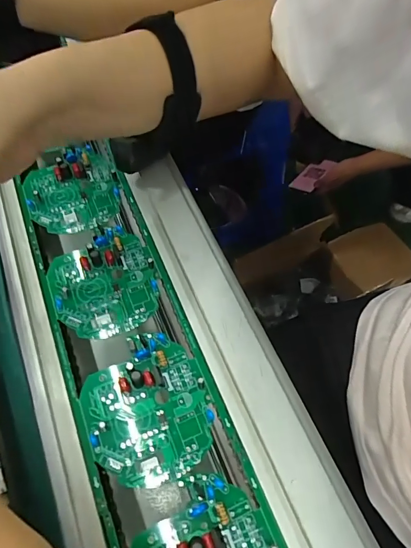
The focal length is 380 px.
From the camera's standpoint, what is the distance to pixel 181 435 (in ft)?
0.828

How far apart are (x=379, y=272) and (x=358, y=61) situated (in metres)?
0.835

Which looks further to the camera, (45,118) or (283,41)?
(283,41)

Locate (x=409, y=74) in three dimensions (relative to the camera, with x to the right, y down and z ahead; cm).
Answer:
(13.9, -13.5, 25.8)

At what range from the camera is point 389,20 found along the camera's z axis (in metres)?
0.245

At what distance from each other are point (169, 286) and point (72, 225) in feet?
0.342

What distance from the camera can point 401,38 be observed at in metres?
0.246

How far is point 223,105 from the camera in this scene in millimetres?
339

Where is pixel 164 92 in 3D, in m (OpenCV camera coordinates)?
(-0.029, -0.128, 0.266)

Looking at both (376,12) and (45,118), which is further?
(376,12)

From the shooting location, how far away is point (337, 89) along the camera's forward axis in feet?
0.954

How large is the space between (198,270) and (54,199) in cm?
15.1

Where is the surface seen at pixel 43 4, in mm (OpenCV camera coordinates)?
(-154, -256, 360)

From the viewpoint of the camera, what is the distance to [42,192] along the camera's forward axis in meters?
0.345

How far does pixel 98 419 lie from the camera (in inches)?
10.02

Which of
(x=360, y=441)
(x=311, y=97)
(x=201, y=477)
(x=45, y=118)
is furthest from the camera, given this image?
(x=360, y=441)

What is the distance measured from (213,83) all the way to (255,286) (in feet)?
2.267

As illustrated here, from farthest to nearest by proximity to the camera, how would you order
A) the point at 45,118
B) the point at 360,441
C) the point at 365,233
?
the point at 365,233 → the point at 360,441 → the point at 45,118

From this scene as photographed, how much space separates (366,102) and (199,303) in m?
0.197

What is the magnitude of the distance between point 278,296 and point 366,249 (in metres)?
0.271

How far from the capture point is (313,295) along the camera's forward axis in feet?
3.340

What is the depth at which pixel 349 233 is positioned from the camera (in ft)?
3.379

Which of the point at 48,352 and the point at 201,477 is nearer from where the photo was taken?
the point at 201,477
